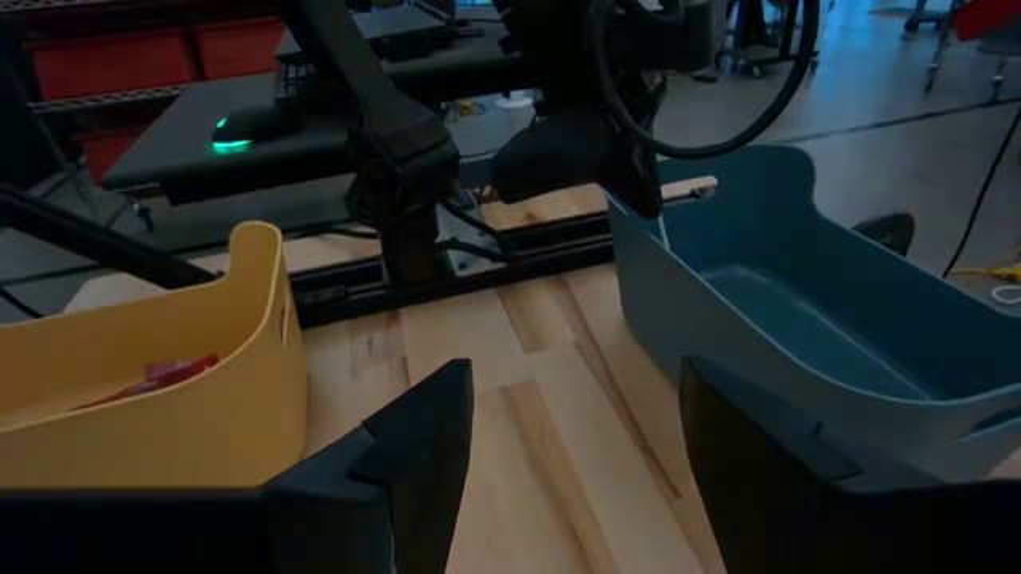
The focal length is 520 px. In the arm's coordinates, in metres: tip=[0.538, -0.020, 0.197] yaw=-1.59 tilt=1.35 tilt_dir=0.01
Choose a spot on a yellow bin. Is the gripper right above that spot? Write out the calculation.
Yellow bin: at (208, 432)
Spot straight below the gripper: below the image
Gap right in the image ≈ -0.184 m
Gap up in the image ≈ 0.100 m
Image right, in the arm's axes = (cos(yaw), sin(yaw)) = (cos(-1.59), sin(-1.59)) = (-0.019, -1.000)
Image up, in the arm's axes = (-sin(yaw), cos(yaw)) = (1.000, -0.019)
Move = gap right × image right + gap up × image up = -0.184 × (-0.019, -1.000) + 0.100 × (1.000, -0.019) = (0.103, 0.182) m
Goal = tip + move = (0.538, -0.020) + (0.103, 0.182) = (0.641, 0.162) m
Distance to move = √(0.103² + 0.182²) = 0.209 m
Lined up (within 0.02 m)? 0.209 ≥ 0.02, so no
